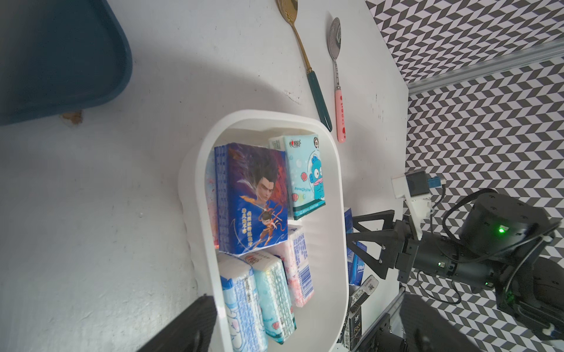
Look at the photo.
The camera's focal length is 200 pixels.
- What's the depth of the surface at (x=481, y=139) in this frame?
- About 63.6 cm
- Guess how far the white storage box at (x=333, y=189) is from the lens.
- About 24.5 cm
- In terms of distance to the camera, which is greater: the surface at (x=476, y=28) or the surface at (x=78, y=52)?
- The surface at (x=476, y=28)
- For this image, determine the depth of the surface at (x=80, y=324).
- About 12.6 cm
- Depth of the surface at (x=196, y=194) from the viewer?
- About 11.8 cm
